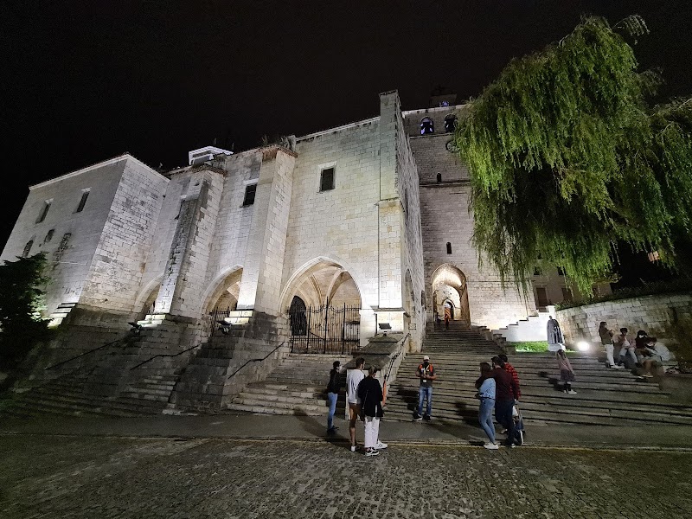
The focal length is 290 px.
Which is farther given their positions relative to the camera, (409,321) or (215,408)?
(409,321)

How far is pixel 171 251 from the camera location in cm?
1374

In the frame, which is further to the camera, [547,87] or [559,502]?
[547,87]

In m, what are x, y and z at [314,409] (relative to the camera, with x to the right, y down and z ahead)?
(-0.82, 3.91, 7.65)

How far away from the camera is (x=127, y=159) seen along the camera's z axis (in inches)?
649

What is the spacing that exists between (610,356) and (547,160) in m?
5.88

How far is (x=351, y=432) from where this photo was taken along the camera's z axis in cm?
489

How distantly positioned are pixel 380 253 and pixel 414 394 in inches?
216

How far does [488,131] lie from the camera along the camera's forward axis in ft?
22.1

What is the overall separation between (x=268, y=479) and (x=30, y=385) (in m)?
12.5

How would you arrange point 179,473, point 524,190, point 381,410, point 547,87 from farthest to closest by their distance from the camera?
point 524,190 > point 547,87 > point 381,410 > point 179,473

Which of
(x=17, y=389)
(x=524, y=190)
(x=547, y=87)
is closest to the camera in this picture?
(x=547, y=87)

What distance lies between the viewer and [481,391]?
204 inches

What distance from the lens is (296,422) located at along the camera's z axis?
6.82 metres

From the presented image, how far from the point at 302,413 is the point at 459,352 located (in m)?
7.49

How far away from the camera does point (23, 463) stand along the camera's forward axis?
4.45m

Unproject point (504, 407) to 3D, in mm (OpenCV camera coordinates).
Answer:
(2689, 2513, 4973)

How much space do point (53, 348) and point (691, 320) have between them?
2205cm

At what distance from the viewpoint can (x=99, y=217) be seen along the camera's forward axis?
15.6 m

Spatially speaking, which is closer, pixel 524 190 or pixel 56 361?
pixel 524 190

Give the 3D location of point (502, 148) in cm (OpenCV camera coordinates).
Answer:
(352, -251, 662)

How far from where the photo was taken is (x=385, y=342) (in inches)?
372

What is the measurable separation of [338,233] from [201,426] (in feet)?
28.2
